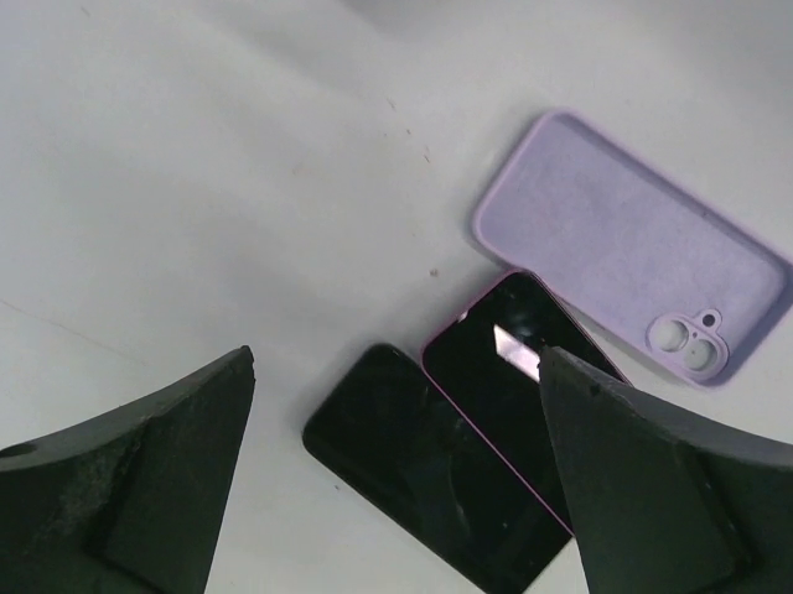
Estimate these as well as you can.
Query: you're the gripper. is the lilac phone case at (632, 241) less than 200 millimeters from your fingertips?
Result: yes
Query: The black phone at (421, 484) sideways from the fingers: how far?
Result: 1.3 centimeters right
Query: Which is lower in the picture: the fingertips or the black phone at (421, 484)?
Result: the black phone at (421, 484)
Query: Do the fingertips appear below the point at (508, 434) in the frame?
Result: no
